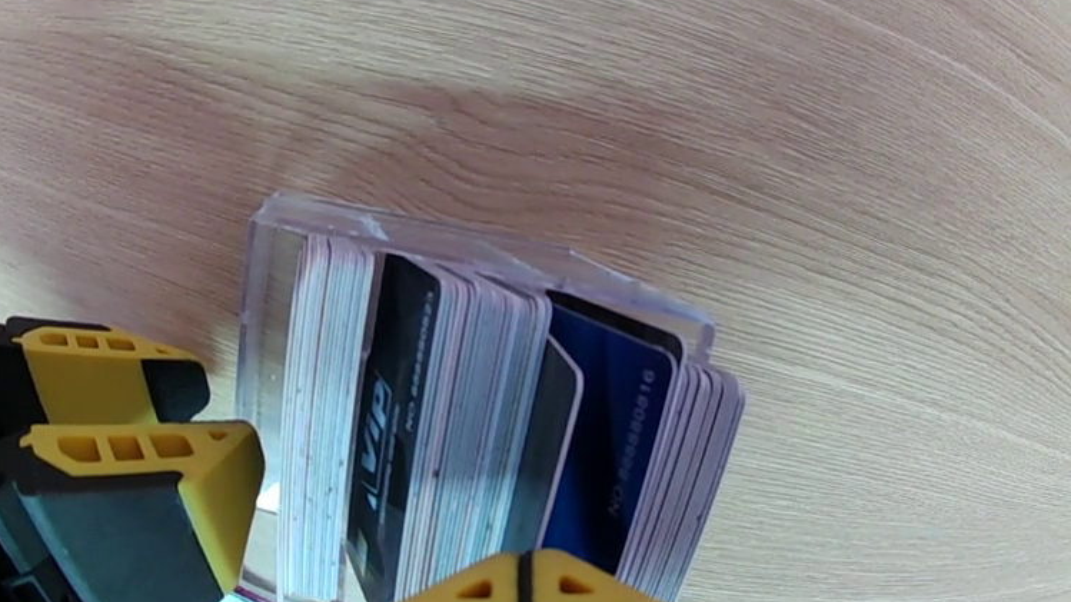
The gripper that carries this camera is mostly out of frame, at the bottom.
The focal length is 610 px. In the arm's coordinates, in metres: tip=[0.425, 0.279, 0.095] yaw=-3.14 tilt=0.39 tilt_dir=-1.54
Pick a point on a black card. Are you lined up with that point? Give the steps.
Black card: at (556, 431)
Where the gripper would land: (531, 537)
Error right in the image: about 0.005 m
Error up in the image: about 0.021 m
Image right, in the arm's axes = (cos(yaw), sin(yaw)) = (cos(-3.14), sin(-3.14)) = (-1.000, -0.002)
Image up, in the arm's axes = (-sin(yaw), cos(yaw)) = (0.002, -1.000)
Move = error right * image right + error up * image up = 0.005 * (-1.000, -0.002) + 0.021 * (0.002, -1.000) = (-0.005, -0.021) m
New position = tip + move = (0.425, 0.279) + (-0.005, -0.021) = (0.420, 0.258) m
Length of the move = sqrt((-0.005)^2 + (-0.021)^2) = 0.022 m
Lined up (within 0.02 m)? 0.022 >= 0.02, so no
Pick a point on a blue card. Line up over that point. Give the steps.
Blue card: at (621, 431)
Where the gripper would land: (531, 537)
Error right in the image: about 0.015 m
Error up in the image: about 0.023 m
Image right, in the arm's axes = (cos(yaw), sin(yaw)) = (cos(-3.14), sin(-3.14)) = (-1.000, -0.002)
Image up, in the arm's axes = (-sin(yaw), cos(yaw)) = (0.002, -1.000)
Move = error right * image right + error up * image up = 0.015 * (-1.000, -0.002) + 0.023 * (0.002, -1.000) = (-0.015, -0.023) m
New position = tip + move = (0.425, 0.279) + (-0.015, -0.023) = (0.410, 0.256) m
Length of the move = sqrt((-0.015)^2 + (-0.023)^2) = 0.027 m
Lined up before moving (within 0.02 m)? 0.027 >= 0.02, so no
